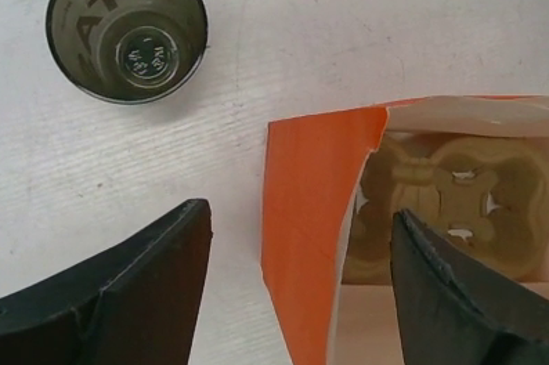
For the fingers to line up with the lidless dark cup near (127, 24), the hand should shift 0.134 m left.
The along-axis distance from the fingertips to the lidless dark cup near (127, 24) works out to 0.235 m.
